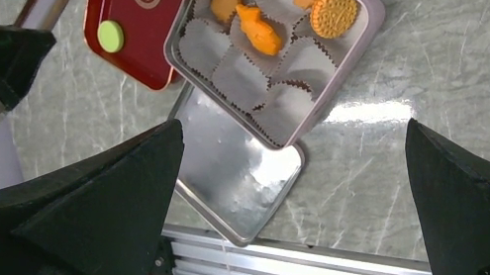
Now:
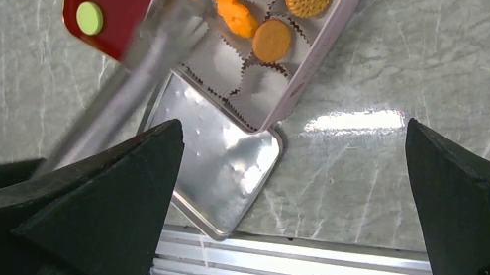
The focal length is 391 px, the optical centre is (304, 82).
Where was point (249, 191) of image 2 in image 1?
[271, 200]
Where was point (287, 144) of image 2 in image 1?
[309, 158]
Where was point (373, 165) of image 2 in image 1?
[395, 181]
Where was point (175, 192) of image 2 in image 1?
[197, 198]
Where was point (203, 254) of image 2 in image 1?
[224, 258]
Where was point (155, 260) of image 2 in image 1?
[178, 262]
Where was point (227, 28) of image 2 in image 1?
[250, 45]
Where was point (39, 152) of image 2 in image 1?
[62, 154]
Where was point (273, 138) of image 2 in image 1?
[295, 152]
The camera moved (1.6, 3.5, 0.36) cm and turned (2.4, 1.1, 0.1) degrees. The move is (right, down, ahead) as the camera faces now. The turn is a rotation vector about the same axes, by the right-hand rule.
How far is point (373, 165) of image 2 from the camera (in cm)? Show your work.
In image 1: (395, 181)
Lens distortion: small
With the camera's turn undone = (395, 181) rotated by (-2.4, -1.1, -0.1) degrees = (388, 198)
Shift in y = 198 − 165 = 33 px
Pixels from centre = 198 − 82 = 116 px
Depth = (focal length × move down − pixels from centre × move ahead) / shift = (391 × 3.5 − 116 × 0.36) / 33 = (1368.5 − 41.76) / 33 = 1326.74 / 33 = 40.2 cm
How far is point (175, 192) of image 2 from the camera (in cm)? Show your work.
In image 1: (197, 198)
Lens distortion: small
With the camera's turn undone = (197, 198) rotated by (-2.4, -1.1, -0.1) degrees = (188, 217)
Shift in y = 217 − 192 = 25 px
Pixels from centre = 217 − 82 = 135 px
Depth = (focal length × move down − pixels from centre × move ahead) / shift = (391 × 3.5 − 135 × 0.36) / 25 = (1368.5 − 48.6) / 25 = 1319.9 / 25 = 52.8 cm
